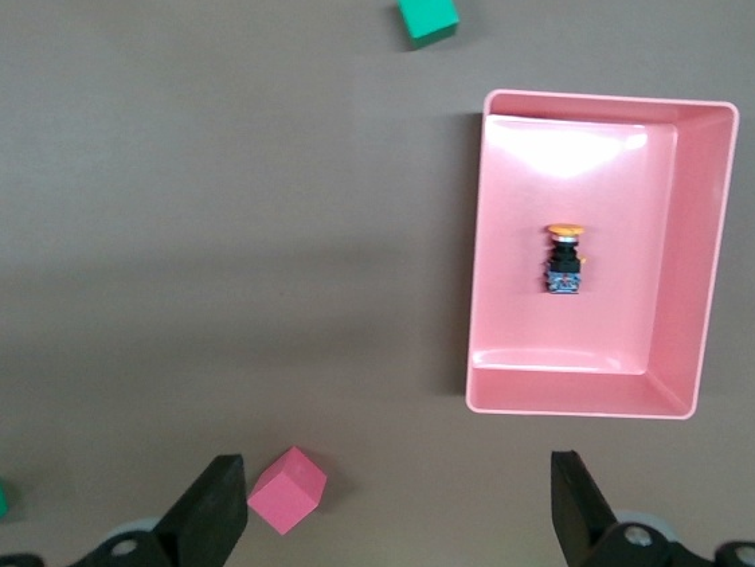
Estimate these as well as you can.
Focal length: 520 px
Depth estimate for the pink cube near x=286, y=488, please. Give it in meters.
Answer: 0.599 m.
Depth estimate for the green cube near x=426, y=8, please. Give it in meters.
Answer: 0.518 m.
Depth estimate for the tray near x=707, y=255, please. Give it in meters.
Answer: 0.528 m.
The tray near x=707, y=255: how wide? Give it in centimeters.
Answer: 25.2 cm.
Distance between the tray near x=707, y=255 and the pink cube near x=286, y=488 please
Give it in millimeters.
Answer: 528 mm.
